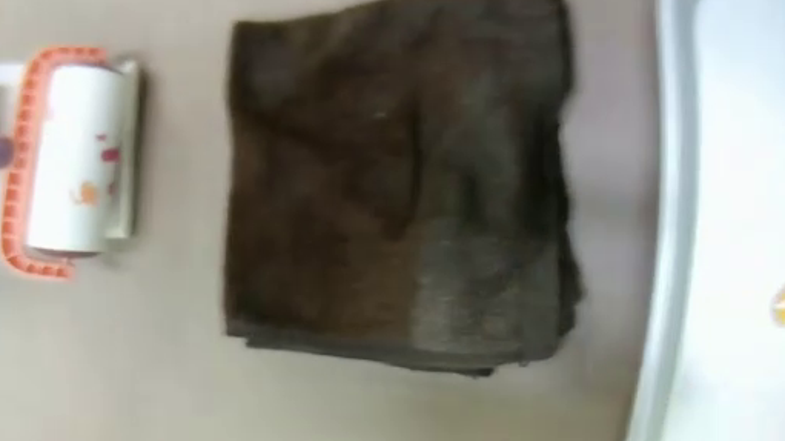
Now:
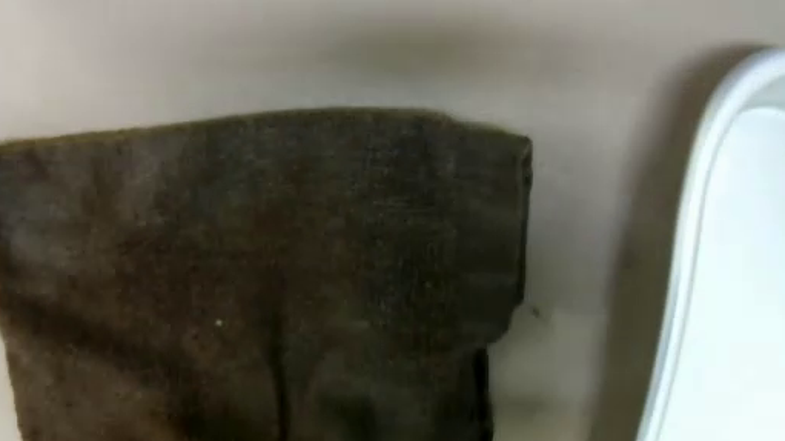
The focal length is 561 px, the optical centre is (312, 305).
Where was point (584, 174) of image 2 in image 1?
[615, 27]
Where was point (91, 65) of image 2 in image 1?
out of view
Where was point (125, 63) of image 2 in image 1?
out of view
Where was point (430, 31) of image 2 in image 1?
out of view
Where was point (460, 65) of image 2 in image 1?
out of view
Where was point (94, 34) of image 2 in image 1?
out of view
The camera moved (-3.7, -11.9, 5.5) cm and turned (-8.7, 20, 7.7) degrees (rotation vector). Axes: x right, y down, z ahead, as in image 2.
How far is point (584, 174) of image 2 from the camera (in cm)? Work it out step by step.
Match in image 1: (615, 27)
Lens distortion: too large to triangulate
Depth ~ 14.0 cm
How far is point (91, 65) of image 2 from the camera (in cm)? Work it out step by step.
Match in image 1: out of view, so can't triangulate
Depth ~ 15.2 cm
